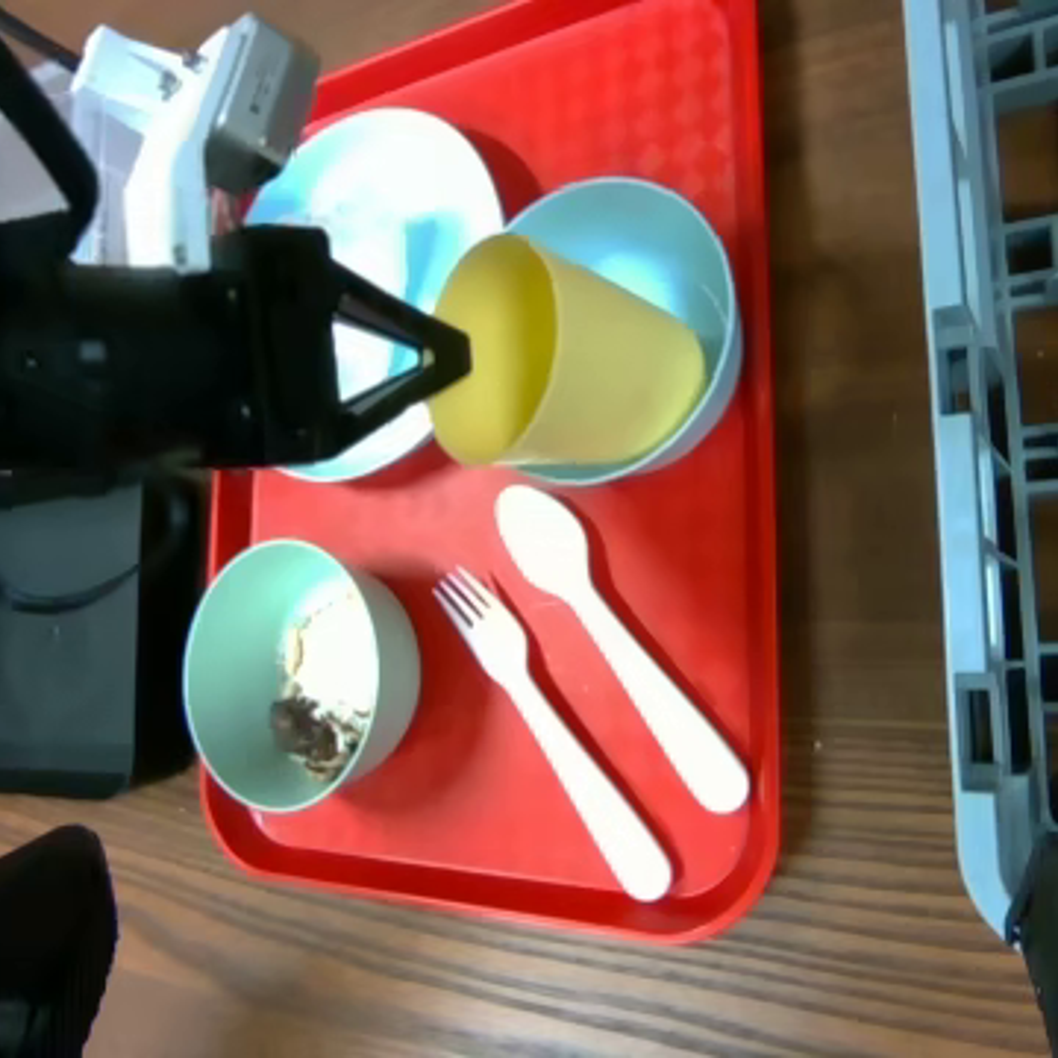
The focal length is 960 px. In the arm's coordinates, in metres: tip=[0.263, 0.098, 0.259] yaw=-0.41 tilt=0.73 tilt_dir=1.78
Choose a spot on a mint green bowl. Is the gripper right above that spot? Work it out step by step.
Mint green bowl: pixel (286, 574)
Spot straight below the gripper: (931, 728)
Gap right in the image ≈ -0.277 m
Gap up in the image ≈ 0.063 m
Image right, in the arm's axes = (cos(yaw), sin(yaw)) = (cos(-0.41), sin(-0.41)) = (0.917, -0.399)
Image up, in the arm's axes = (-sin(yaw), cos(yaw)) = (0.399, 0.917)
Move = gap right · image right + gap up · image up = -0.277 · (0.917, -0.399) + 0.063 · (0.399, 0.917) = (-0.229, 0.168) m
Target = tip + move = (0.263, 0.098) + (-0.229, 0.168) = (0.034, 0.266) m
Length of the move = √((-0.229)² + 0.168²) = 0.284 m
Lined up (within 0.02 m)? 0.284 ≥ 0.02, so no
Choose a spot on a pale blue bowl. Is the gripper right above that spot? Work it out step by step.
Pale blue bowl: pixel (618, 224)
Spot straight below the gripper: (931, 728)
Gap right in the image ≈ -0.104 m
Gap up in the image ≈ 0.195 m
Image right, in the arm's axes = (cos(yaw), sin(yaw)) = (cos(-0.41), sin(-0.41)) = (0.917, -0.399)
Image up, in the arm's axes = (-sin(yaw), cos(yaw)) = (0.399, 0.917)
Move = gap right · image right + gap up · image up = -0.104 · (0.917, -0.399) + 0.195 · (0.399, 0.917) = (-0.018, 0.220) m
Target = tip + move = (0.263, 0.098) + (-0.018, 0.220) = (0.245, 0.318) m
Length of the move = √((-0.018)² + 0.220²) = 0.221 m
Lined up (within 0.02 m)? 0.221 ≥ 0.02, so no
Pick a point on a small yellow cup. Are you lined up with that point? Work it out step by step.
Small yellow cup: pixel (580, 392)
Spot straight below the gripper: (931, 728)
Gap right in the image ≈ -0.090 m
Gap up in the image ≈ 0.108 m
Image right, in the arm's axes = (cos(yaw), sin(yaw)) = (cos(-0.41), sin(-0.41)) = (0.917, -0.399)
Image up, in the arm's axes = (-sin(yaw), cos(yaw)) = (0.399, 0.917)
Move = gap right · image right + gap up · image up = -0.090 · (0.917, -0.399) + 0.108 · (0.399, 0.917) = (-0.039, 0.135) m
Target = tip + move = (0.263, 0.098) + (-0.039, 0.135) = (0.224, 0.233) m
Length of the move = √((-0.039)² + 0.135²) = 0.141 m
Lined up (within 0.02 m)? 0.141 ≥ 0.02, so no
